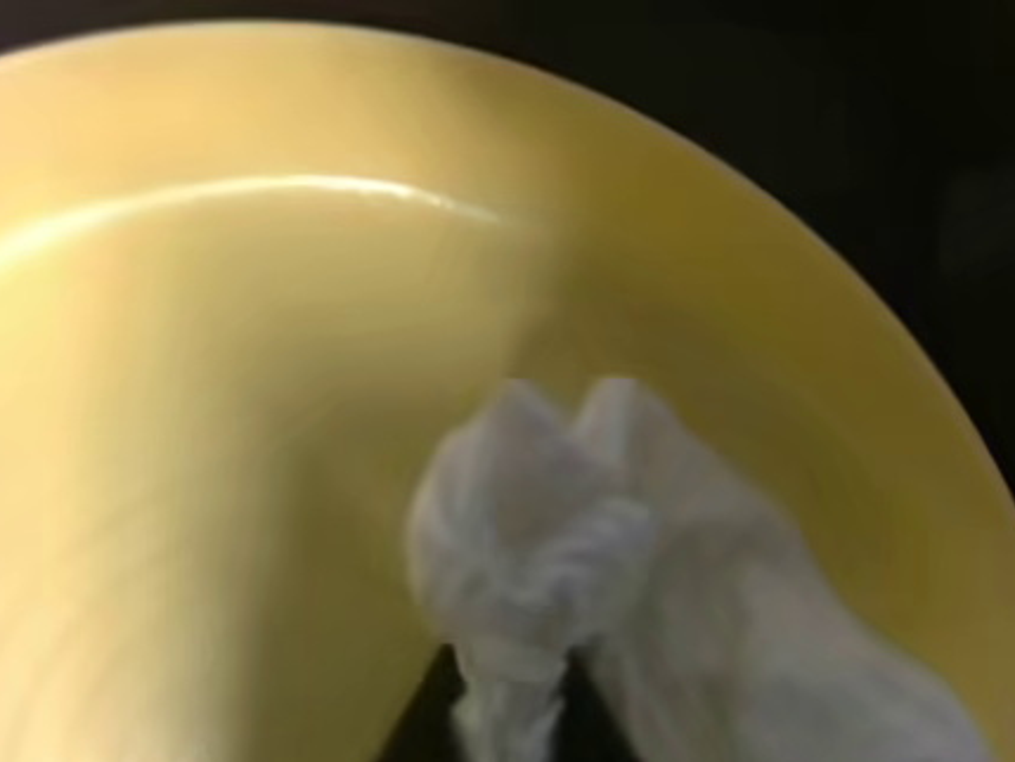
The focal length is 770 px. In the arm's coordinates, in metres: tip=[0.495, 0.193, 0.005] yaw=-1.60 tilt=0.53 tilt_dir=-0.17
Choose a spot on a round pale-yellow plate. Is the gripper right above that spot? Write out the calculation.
Round pale-yellow plate: pixel (157, 268)
Where the gripper would land: (484, 690)
Gap right in the image: about -0.043 m
Gap up in the image: about 0.054 m
Image right, in the arm's axes = (cos(yaw), sin(yaw)) = (cos(-1.60), sin(-1.60)) = (-0.029, -1.000)
Image up, in the arm's axes = (-sin(yaw), cos(yaw)) = (1.000, -0.029)
Move = gap right * image right + gap up * image up = -0.043 * (-0.029, -1.000) + 0.054 * (1.000, -0.029) = (0.055, 0.041) m
New position = tip + move = (0.495, 0.193) + (0.055, 0.041) = (0.550, 0.234) m
Length of the move = sqrt(0.055^2 + 0.041^2) = 0.069 m
Lined up (within 0.02 m)? 0.069 >= 0.02, so no
